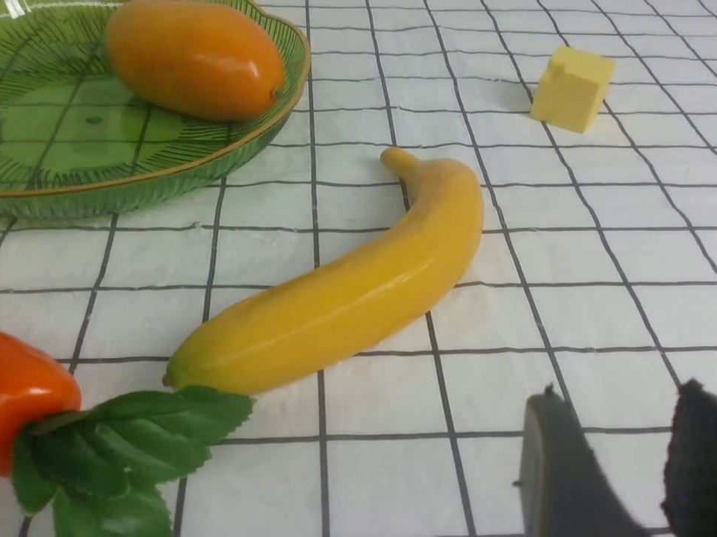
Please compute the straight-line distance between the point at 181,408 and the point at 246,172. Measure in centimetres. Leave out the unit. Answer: 18.9
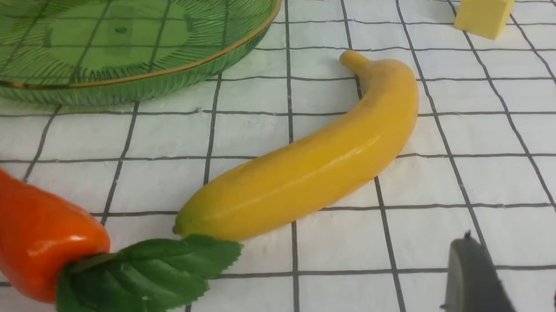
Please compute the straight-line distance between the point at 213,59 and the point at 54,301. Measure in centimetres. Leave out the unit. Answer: 17.4
